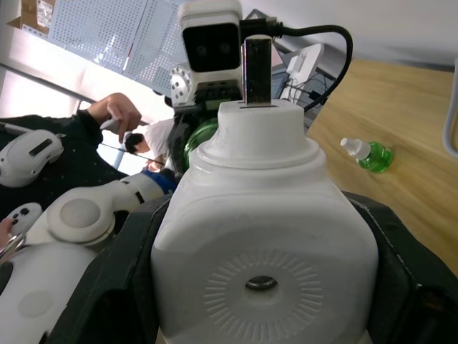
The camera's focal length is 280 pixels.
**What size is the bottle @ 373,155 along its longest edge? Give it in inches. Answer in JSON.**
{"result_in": 4}

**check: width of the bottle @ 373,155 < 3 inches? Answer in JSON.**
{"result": true}

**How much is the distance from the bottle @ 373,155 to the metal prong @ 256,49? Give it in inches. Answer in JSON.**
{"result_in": 17}

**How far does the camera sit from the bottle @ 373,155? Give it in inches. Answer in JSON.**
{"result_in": 17}

